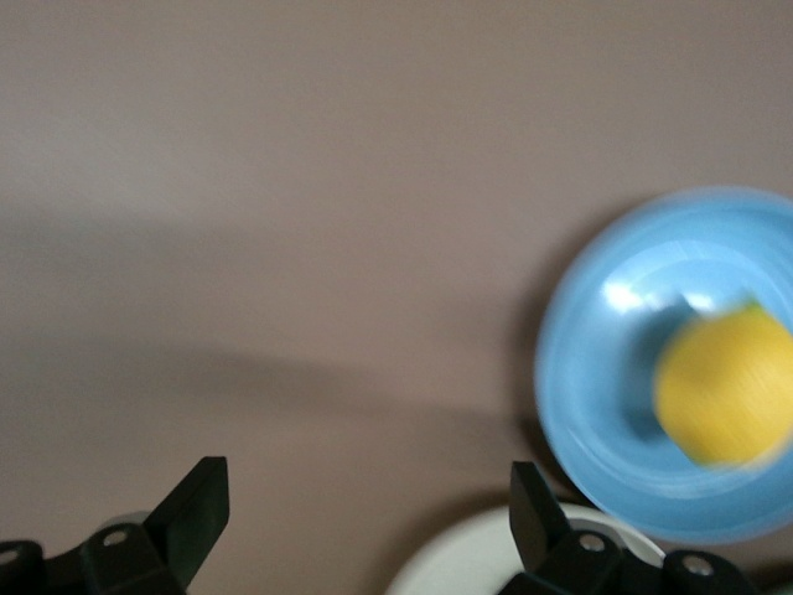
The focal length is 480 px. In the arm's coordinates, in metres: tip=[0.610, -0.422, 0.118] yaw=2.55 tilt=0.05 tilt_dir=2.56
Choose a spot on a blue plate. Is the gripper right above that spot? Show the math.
Blue plate: pixel (700, 251)
Spot straight below the gripper: (373, 389)
Error right in the picture ≈ 0.186 m
Error up in the picture ≈ 0.079 m
Picture right, in the arm's axes = (cos(yaw), sin(yaw)) = (cos(2.55), sin(2.55)) = (-0.830, 0.558)
Picture up, in the arm's axes = (-sin(yaw), cos(yaw)) = (-0.558, -0.830)
Move = error right · picture right + error up · picture up = 0.186 · (-0.830, 0.558) + 0.079 · (-0.558, -0.830) = (-0.198, 0.038) m
Goal = tip + move = (0.610, -0.422) + (-0.198, 0.038) = (0.412, -0.384) m
Distance to move = √((-0.198)² + 0.038²) = 0.202 m
Lined up (within 0.02 m)? 0.202 ≥ 0.02, so no
